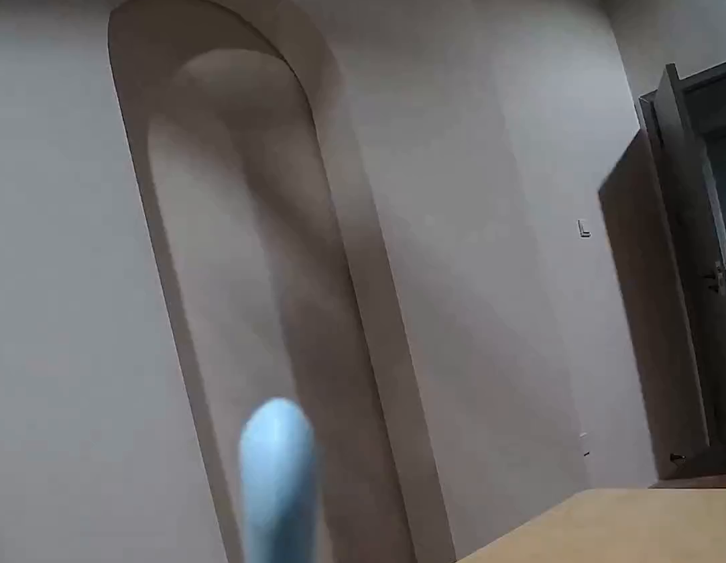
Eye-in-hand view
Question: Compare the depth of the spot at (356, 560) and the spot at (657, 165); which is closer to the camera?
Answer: the spot at (356, 560)

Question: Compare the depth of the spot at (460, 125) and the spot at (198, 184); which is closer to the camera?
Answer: the spot at (198, 184)

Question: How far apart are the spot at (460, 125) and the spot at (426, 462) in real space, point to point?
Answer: 1.24 metres

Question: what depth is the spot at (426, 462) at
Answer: 2.04 metres

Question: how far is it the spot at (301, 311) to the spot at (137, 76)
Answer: 0.84 metres

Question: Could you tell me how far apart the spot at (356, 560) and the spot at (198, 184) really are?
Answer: 1.25 metres

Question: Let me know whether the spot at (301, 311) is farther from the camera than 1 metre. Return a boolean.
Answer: true

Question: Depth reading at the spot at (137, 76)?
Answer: 1.89 metres

